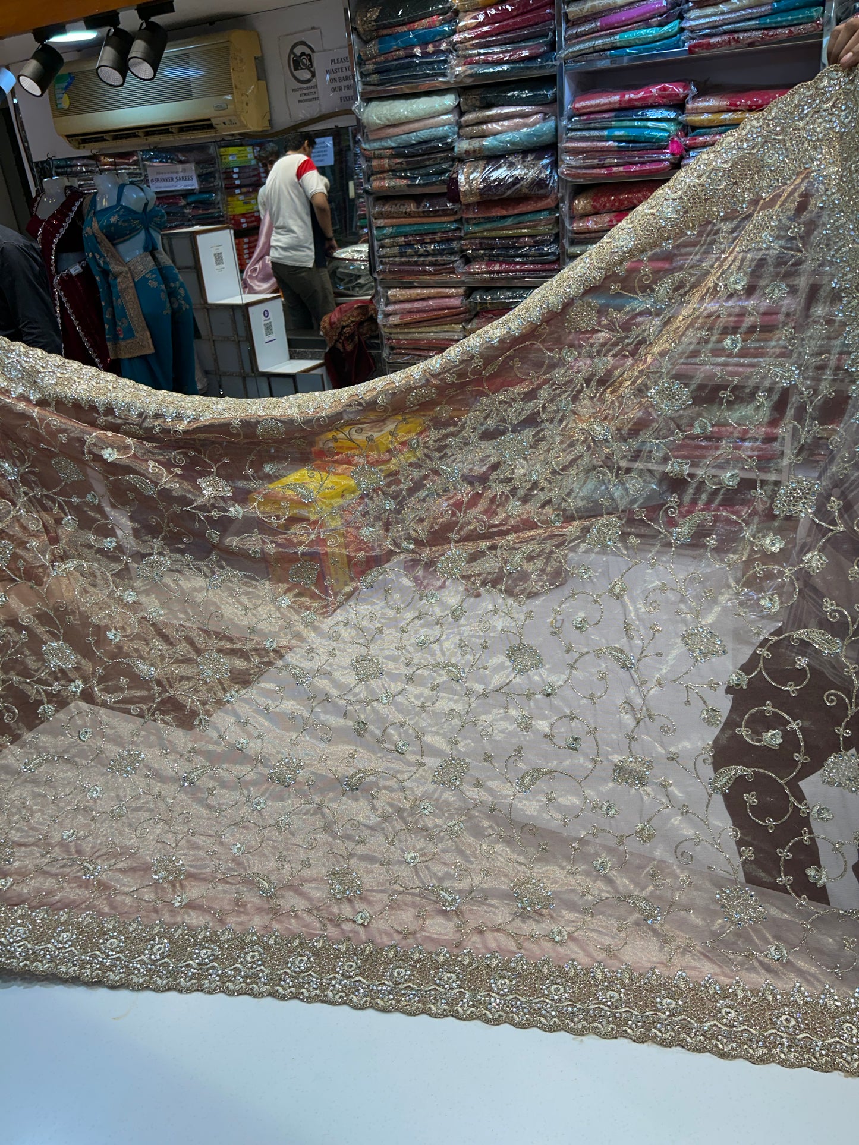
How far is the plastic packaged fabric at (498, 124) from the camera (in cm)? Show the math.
Edge pixels: (460, 127), (549, 118)
Real span ≈ 32.5 cm
Span in pixels = sqrt((549 - 460)^2 + (127 - 118)^2) = 89 px
Focal length ≈ 810 px
Distance = focal length * real span / span in pixels = 810 * 32.5 / 89 = 295.8 cm
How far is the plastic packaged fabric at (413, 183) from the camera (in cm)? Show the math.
Edge pixels: (368, 184), (446, 183)
Real span ≈ 31.1 cm
Span in pixels = sqrt((446 - 368)^2 + (184 - 183)^2) = 78 px
Distance = focal length * real span / span in pixels = 810 * 31.1 / 78 = 323.0 cm
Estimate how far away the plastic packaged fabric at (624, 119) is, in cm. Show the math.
Edge pixels: (568, 120), (680, 122)
Real span ≈ 37.1 cm
Span in pixels = sqrt((680 - 568)^2 + (122 - 120)^2) = 112 px
Distance = focal length * real span / span in pixels = 810 * 37.1 / 112 = 268.3 cm
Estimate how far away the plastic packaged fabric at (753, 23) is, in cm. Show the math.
Edge pixels: (691, 38), (821, 6)
Real span ≈ 39.0 cm
Span in pixels = sqrt((821 - 691)^2 + (38 - 6)^2) = 134 px
Distance = focal length * real span / span in pixels = 810 * 39.0 / 134 = 235.7 cm
